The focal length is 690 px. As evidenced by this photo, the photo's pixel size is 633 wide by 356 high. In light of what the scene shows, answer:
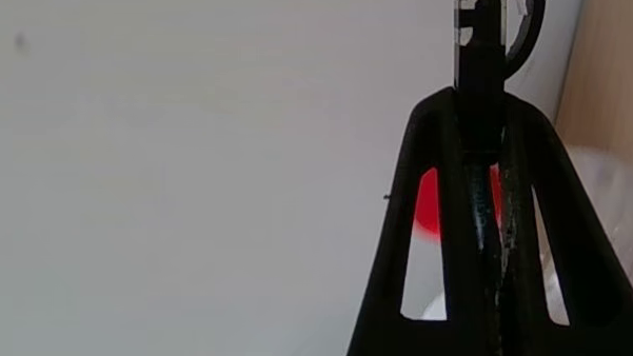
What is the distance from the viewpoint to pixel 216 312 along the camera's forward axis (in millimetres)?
382

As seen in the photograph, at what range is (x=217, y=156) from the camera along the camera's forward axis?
1.247 feet

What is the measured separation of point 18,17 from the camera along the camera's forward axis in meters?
0.341

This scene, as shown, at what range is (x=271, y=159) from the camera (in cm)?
39.2

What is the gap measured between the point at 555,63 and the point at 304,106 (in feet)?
0.667

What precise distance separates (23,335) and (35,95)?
0.371 ft

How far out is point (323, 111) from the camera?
1.327 feet

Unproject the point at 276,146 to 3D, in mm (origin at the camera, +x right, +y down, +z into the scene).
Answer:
(-21, -18, 393)

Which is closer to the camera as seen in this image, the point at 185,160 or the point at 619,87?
the point at 185,160

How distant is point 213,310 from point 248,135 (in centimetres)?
9.6

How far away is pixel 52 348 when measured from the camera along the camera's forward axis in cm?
35.1

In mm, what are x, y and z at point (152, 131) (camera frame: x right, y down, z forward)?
(-83, -25, 366)

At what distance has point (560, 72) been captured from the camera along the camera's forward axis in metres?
0.483

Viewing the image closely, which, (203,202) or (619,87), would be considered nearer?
(203,202)

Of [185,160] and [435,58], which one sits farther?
[435,58]

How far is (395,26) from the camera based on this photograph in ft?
1.386

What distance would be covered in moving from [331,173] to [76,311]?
0.495 feet
